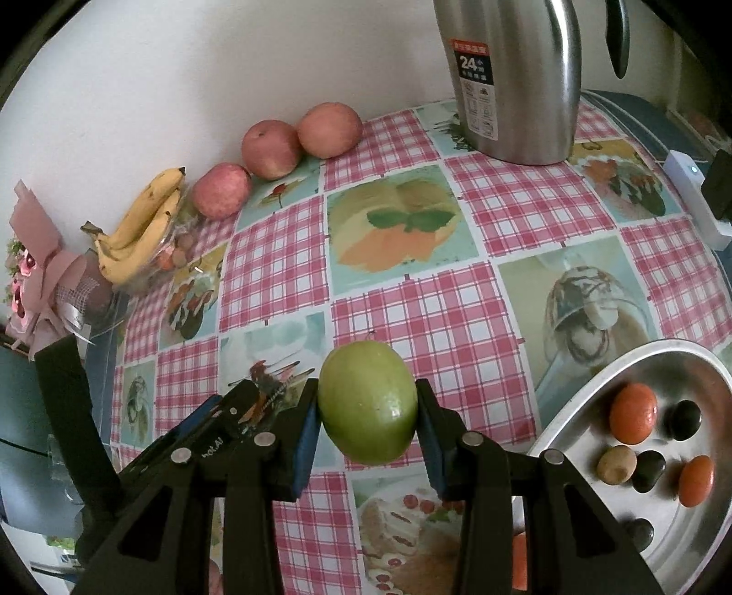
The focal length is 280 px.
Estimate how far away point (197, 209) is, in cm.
29.9
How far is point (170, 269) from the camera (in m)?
0.33
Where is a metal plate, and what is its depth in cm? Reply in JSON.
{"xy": [578, 430], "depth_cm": 11.6}
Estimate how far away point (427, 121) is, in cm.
26.6
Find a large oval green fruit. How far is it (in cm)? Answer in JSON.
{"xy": [367, 391], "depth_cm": 9.4}
